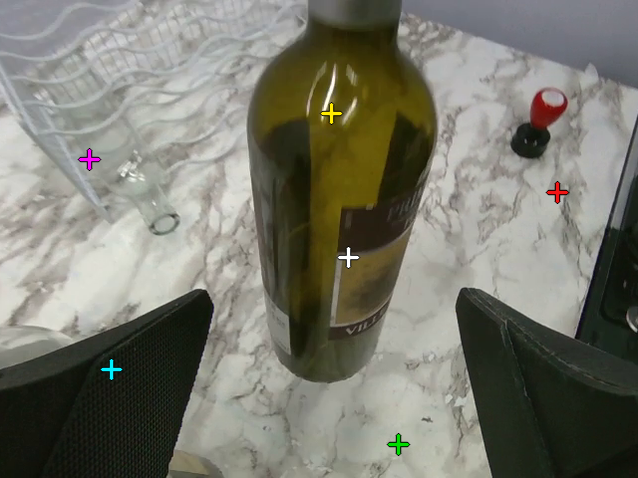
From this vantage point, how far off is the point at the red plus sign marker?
~46 centimeters

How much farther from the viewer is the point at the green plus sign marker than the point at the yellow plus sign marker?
~20 centimeters

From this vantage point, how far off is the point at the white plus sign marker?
~18 centimeters

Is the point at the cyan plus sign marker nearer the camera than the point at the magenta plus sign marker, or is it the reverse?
The point at the cyan plus sign marker

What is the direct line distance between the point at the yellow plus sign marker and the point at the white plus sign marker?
~6 centimeters

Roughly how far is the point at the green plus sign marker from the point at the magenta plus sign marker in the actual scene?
~45 centimeters

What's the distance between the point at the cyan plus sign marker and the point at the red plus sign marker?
~49 centimeters

